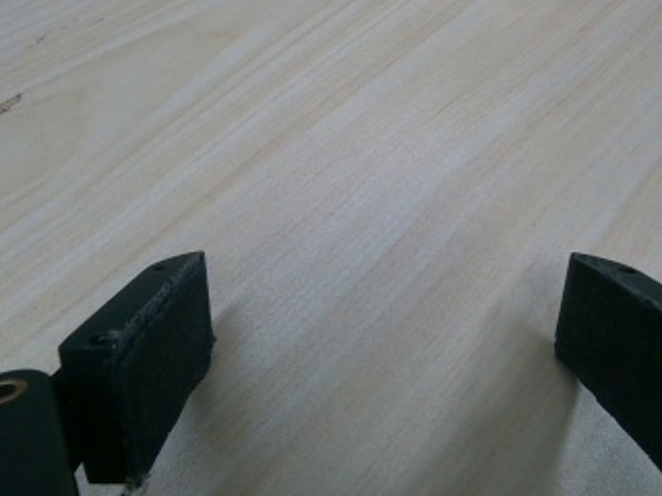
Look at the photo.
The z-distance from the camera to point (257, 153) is 5.4 in.
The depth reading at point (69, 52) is 6.2 in.
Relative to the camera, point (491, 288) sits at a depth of 4.5 in.
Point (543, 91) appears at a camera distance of 5.7 in.
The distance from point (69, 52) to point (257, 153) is 3.2 in.
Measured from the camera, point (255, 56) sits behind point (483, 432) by 2.1 in.
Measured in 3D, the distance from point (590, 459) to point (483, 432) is 0.9 in.
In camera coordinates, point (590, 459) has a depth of 3.8 in.
